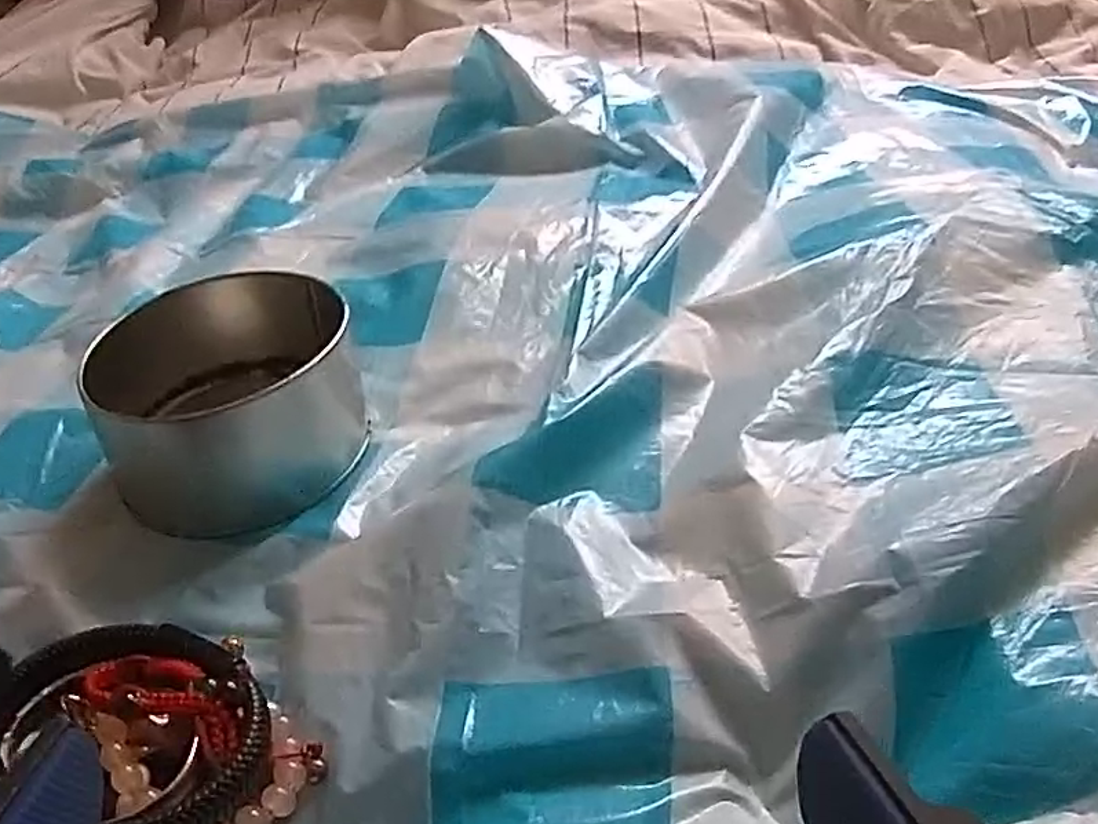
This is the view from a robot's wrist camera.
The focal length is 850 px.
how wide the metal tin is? Side to side, the width of the metal tin is about 8.8 centimeters.
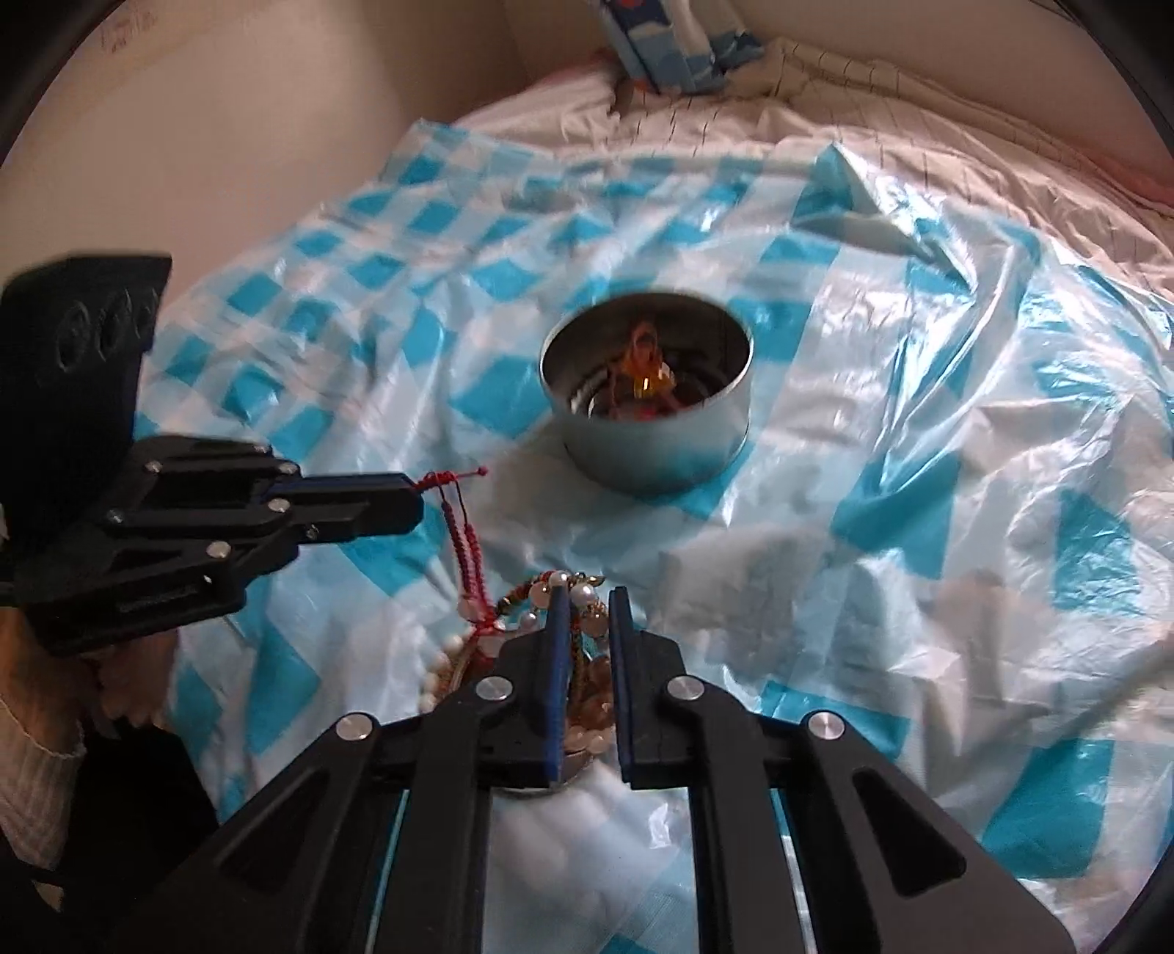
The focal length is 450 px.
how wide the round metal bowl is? Side to side, the width of the round metal bowl is about 9.2 centimeters.
